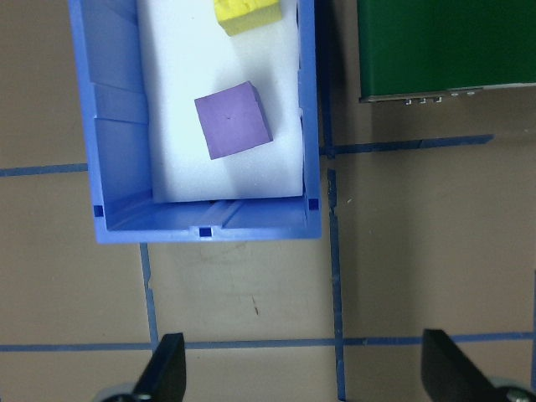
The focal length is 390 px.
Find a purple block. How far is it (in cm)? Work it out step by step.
Position in the image: (233, 120)
Edge pixels: (223, 90), (242, 151)
Apparent size = sqrt((242 - 223)^2 + (151 - 90)^2) = 64 px
True size ≈ 5.9 cm
Distance = focal length * true size / apparent size = 390 * 5.9 / 64 = 36.0 cm
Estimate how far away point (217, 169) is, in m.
0.43
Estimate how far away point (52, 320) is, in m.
0.52
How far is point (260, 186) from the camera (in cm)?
43.3
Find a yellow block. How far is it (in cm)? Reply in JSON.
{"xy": [247, 12], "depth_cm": 35.3}
